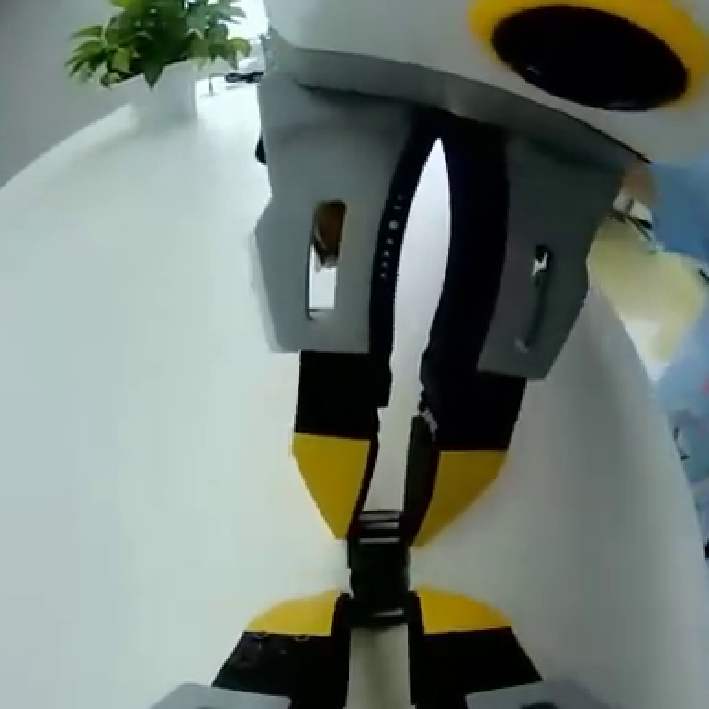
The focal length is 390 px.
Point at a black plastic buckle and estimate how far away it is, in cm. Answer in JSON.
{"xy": [379, 555], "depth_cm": 12.0}
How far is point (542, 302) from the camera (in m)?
0.081
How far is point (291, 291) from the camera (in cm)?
7.9
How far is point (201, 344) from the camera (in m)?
0.175
